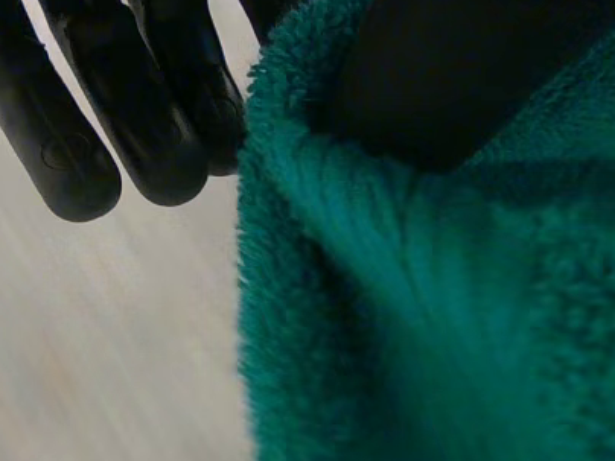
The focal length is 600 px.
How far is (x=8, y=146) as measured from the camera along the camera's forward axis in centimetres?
52.9

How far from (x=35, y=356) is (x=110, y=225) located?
0.132m

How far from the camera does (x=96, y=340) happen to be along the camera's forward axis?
1.682 feet

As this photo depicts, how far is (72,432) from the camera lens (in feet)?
1.612

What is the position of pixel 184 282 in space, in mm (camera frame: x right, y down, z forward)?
(-113, 48, 543)

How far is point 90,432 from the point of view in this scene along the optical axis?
0.495 meters

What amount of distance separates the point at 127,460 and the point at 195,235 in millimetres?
205

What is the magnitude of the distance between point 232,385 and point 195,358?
0.133ft

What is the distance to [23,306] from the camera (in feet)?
1.652

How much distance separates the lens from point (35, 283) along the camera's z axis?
0.510 metres

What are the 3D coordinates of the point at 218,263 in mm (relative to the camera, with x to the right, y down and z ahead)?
(-84, 31, 555)

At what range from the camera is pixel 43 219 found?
0.523 m

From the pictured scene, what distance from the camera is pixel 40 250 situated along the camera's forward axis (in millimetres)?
517

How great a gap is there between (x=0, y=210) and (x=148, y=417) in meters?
0.229

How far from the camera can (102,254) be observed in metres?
0.530

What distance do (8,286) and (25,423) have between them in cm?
11.8

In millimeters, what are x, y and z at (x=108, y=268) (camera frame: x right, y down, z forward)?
(-181, 35, 529)
